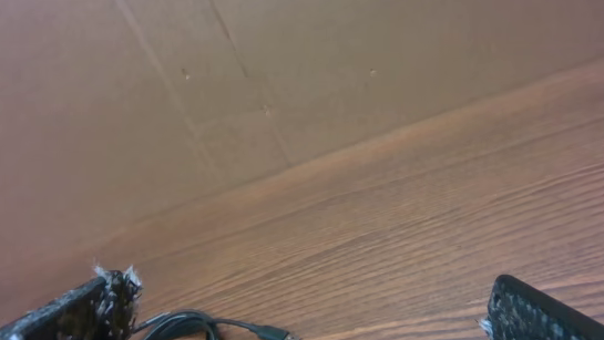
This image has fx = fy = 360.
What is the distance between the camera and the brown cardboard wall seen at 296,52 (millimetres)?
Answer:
576 millimetres
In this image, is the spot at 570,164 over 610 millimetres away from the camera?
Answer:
no
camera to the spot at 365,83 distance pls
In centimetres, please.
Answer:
58.6 centimetres
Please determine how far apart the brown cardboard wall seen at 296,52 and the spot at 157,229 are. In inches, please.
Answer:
16.1 inches
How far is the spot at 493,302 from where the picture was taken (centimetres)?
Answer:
9.3 centimetres
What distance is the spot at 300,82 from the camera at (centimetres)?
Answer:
59.8 centimetres
